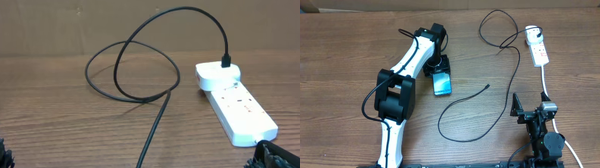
How much does the wrist need to advance for the fingertips to be even with the white socket at (239, 112)?
A) 0.434 meters
B) 0.212 meters
C) 0.303 meters
B
Left or right of the gripper: the white socket at (239, 112)?
A) left
B) right
B
